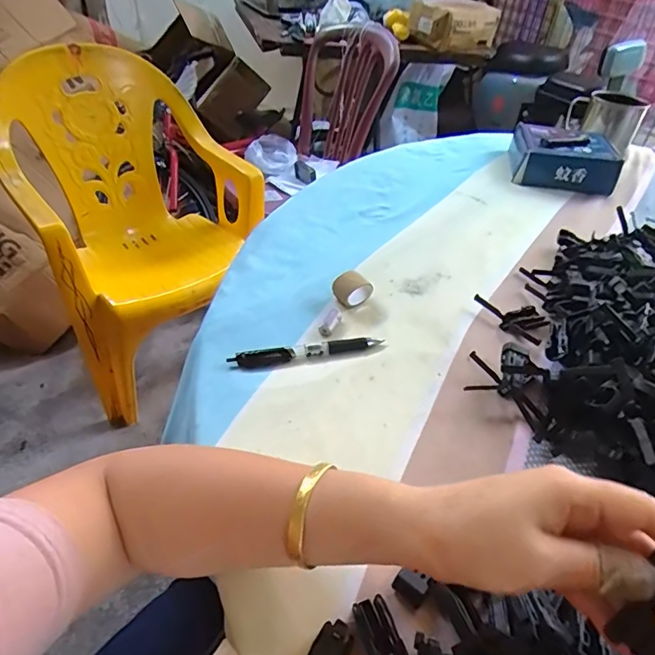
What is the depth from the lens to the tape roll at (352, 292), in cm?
50.8
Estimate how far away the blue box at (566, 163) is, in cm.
76.9
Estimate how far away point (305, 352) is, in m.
0.449
